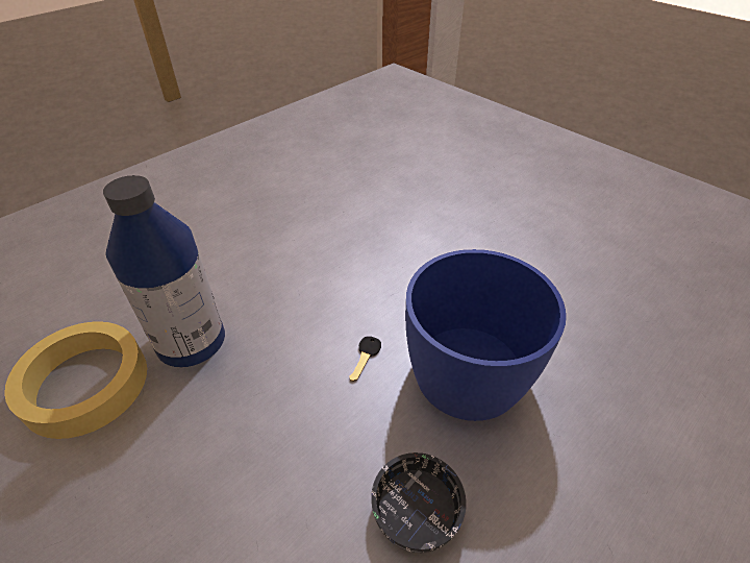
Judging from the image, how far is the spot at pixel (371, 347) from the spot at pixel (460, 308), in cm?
8.8

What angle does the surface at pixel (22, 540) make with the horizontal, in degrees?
0

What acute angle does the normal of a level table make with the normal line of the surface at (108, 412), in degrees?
90

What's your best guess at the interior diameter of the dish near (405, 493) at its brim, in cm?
5.7

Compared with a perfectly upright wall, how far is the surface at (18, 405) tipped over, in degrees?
90

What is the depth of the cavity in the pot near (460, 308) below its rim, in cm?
8.4

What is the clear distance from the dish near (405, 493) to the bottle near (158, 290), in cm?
18.9

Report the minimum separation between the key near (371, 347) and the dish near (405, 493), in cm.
8.6

